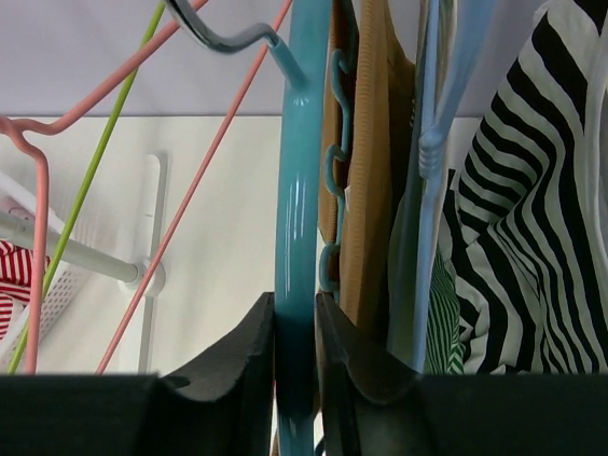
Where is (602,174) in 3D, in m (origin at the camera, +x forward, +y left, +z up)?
(0.228, -0.161, 0.029)

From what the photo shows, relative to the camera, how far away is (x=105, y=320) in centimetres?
57.9

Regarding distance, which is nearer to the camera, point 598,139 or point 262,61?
point 598,139

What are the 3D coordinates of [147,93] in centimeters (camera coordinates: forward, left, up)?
(61.1, 22.6, 19.4)

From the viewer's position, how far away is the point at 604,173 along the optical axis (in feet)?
0.742

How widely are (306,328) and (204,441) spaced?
2.97 inches

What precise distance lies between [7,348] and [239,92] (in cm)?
43.2

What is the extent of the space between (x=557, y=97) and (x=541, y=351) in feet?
0.923

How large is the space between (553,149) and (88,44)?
1.696 ft

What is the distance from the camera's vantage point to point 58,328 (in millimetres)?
585

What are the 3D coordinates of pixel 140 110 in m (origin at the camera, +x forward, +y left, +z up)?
(0.661, 0.255, 0.183)

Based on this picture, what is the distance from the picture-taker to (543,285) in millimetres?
355

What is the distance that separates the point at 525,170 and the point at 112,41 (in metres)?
0.475

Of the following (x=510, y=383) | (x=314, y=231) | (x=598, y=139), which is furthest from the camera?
(x=598, y=139)

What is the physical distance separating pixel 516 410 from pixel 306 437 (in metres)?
0.106

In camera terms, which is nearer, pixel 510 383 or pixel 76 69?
pixel 510 383

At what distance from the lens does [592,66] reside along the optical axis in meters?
0.223

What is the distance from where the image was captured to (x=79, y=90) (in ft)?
2.021

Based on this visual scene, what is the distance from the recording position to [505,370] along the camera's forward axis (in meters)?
0.457

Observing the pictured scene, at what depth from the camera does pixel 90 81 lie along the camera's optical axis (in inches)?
23.28

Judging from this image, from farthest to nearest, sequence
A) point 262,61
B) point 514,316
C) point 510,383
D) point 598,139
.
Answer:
point 262,61 > point 514,316 > point 598,139 > point 510,383

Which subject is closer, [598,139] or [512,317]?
[598,139]

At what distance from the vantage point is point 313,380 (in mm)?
123
